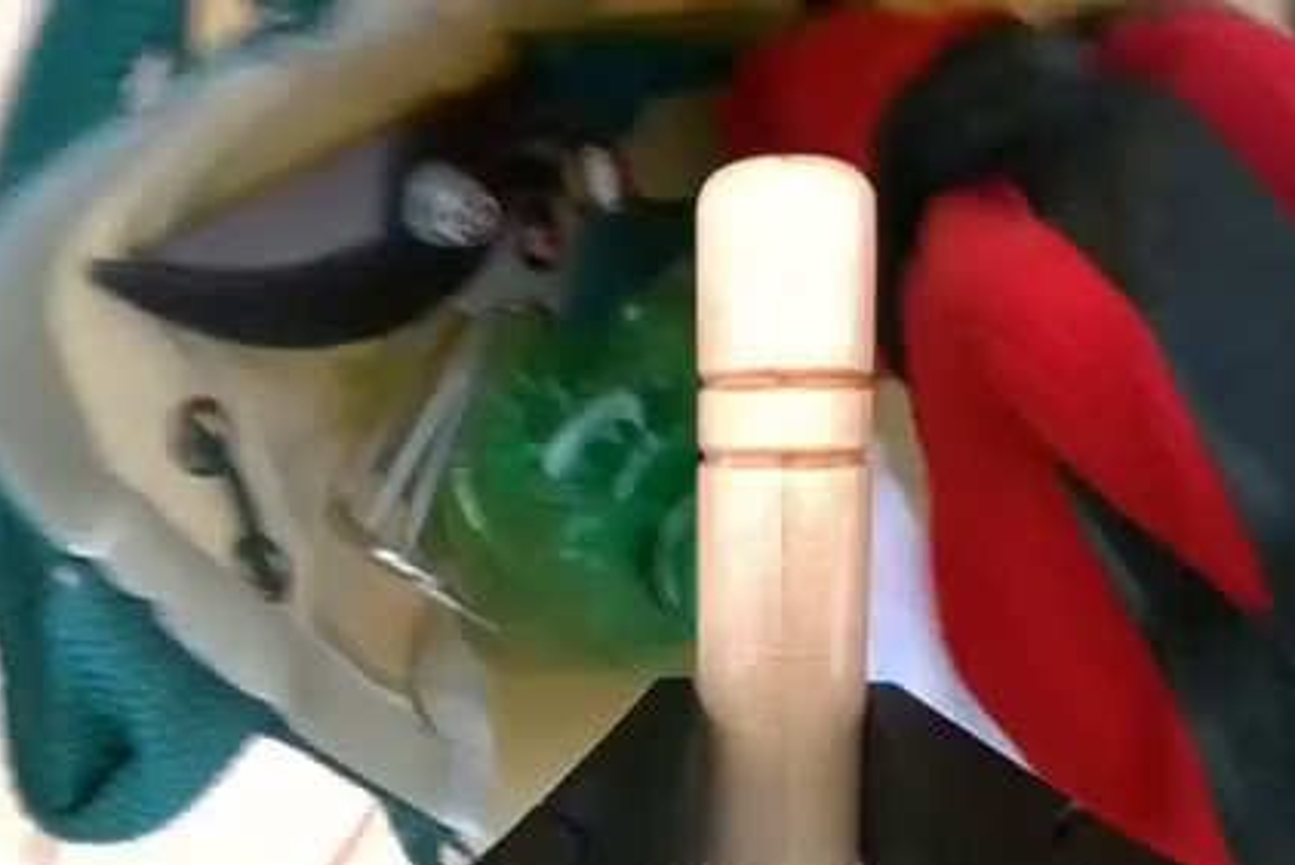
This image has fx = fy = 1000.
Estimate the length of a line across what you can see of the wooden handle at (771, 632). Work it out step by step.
Physical size ≈ 1.6 cm
Edges: (700, 632), (866, 633)
Size in pixels = √((866 − 700)² + (633 − 632)²) = 166 px
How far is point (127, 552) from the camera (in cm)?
10.7
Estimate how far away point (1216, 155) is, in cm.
10.3
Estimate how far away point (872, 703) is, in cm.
9.9
